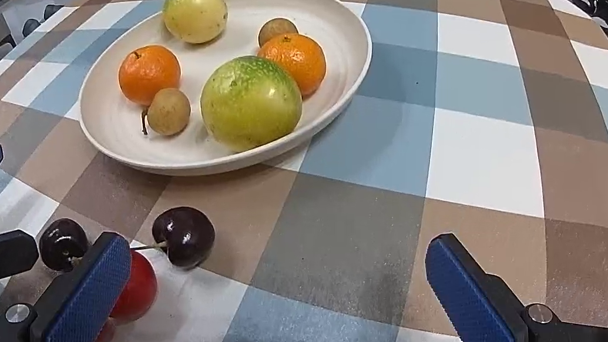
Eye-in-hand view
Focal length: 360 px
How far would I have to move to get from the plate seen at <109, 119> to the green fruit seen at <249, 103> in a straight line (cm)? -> Looks like 12.6 cm.
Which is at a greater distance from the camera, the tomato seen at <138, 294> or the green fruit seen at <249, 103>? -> It's the green fruit.
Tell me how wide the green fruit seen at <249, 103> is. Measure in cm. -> I'd put it at 5.1 cm.
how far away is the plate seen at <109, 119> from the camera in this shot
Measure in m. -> About 0.238 m from the camera.
